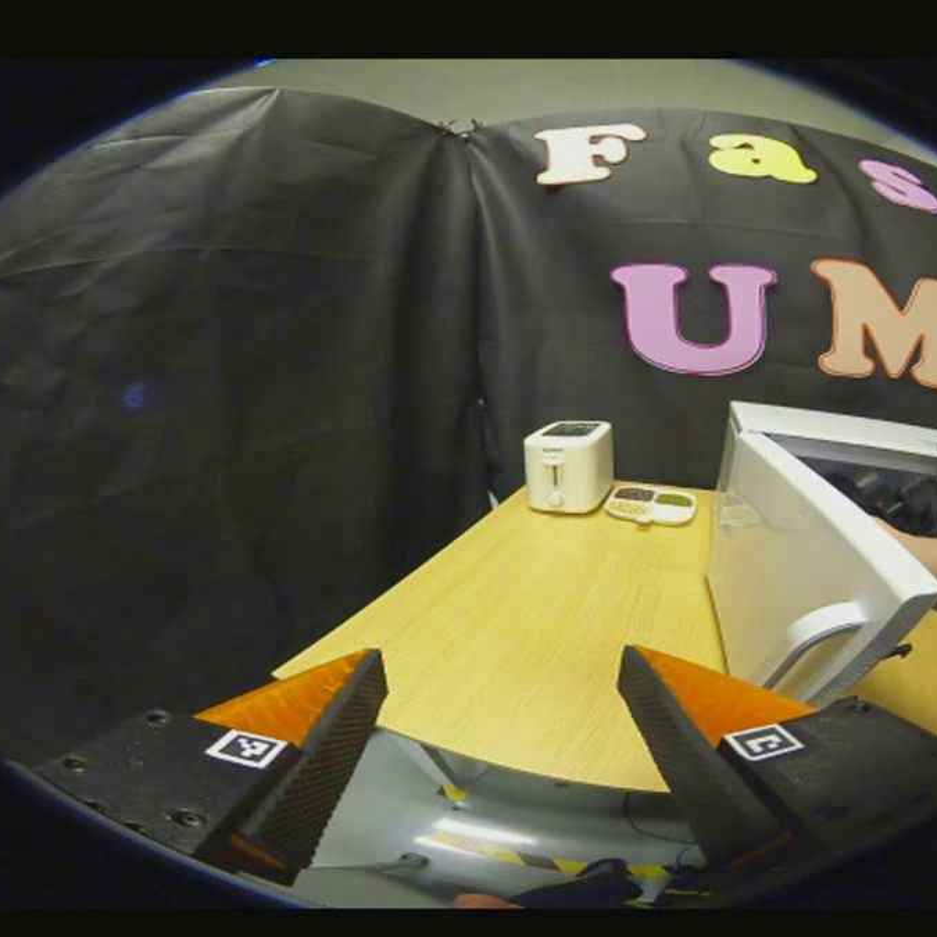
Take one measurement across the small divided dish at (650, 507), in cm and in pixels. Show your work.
Real span ≈ 17.1 cm
Opposite edges: (605, 502), (696, 507)
Span in pixels = √((696 − 605)² + (507 − 502)²) = 91 px
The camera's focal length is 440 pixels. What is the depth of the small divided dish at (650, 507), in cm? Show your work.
Depth = focal length × real span / span in pixels = 440 × 17.1 / 91 = 82.7 cm
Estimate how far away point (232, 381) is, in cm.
55.0
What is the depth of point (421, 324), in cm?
81.3
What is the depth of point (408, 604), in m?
0.53
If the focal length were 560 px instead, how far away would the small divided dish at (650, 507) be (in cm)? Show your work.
Depth = focal length × real span / span in pixels = 560 × 17.1 / 91 = 105.2 cm
